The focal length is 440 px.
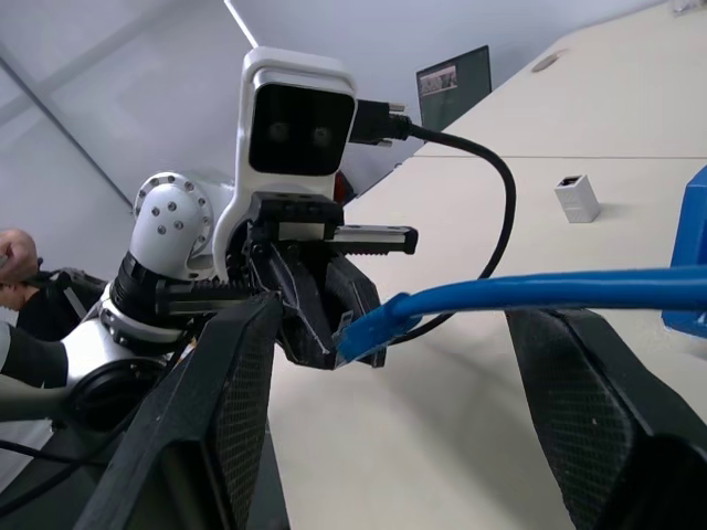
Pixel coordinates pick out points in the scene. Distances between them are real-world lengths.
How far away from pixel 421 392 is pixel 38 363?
251 millimetres

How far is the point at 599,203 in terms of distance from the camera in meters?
0.34

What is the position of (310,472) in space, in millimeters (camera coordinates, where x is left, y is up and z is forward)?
(25, -137, 283)

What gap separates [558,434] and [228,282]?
167 mm

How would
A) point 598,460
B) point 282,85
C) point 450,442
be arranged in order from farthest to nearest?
1. point 450,442
2. point 282,85
3. point 598,460

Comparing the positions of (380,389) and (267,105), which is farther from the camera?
(380,389)

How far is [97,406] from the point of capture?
0.945 ft

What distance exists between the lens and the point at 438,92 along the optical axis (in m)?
1.00

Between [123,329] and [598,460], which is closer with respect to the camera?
[598,460]

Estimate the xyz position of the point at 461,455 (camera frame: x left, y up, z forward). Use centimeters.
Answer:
(-6.1, -10.3, 23.3)

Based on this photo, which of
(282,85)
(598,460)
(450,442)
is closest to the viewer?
(598,460)

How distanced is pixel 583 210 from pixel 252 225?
10.24 inches

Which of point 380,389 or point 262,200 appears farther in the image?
point 380,389

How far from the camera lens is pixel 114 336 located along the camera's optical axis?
29.7cm

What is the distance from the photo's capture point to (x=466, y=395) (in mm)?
262

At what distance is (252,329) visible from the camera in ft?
0.26

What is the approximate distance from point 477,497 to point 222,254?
17.2cm

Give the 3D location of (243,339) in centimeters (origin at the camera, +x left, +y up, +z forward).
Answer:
(1.8, -1.3, 7.4)

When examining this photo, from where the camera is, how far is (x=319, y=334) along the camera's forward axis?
12.7 cm

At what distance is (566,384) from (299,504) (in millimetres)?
244

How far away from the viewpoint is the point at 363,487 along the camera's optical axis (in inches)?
9.91

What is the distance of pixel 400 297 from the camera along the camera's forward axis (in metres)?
0.08

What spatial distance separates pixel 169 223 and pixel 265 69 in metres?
0.14
